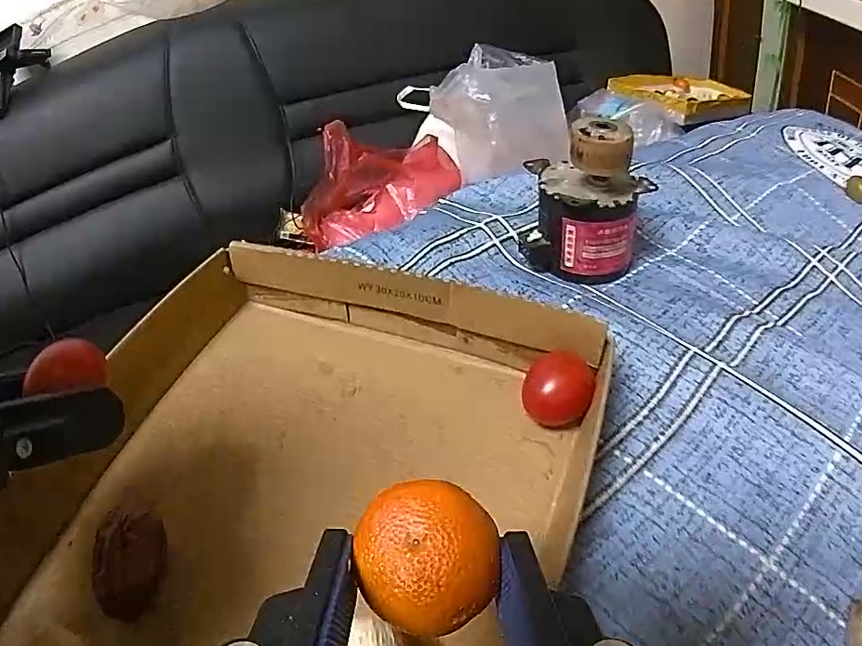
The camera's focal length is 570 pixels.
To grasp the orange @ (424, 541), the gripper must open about 2.8 cm.
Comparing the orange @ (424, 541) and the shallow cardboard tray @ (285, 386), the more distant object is the shallow cardboard tray.
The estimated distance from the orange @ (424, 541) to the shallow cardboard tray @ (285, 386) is 17.4 cm.
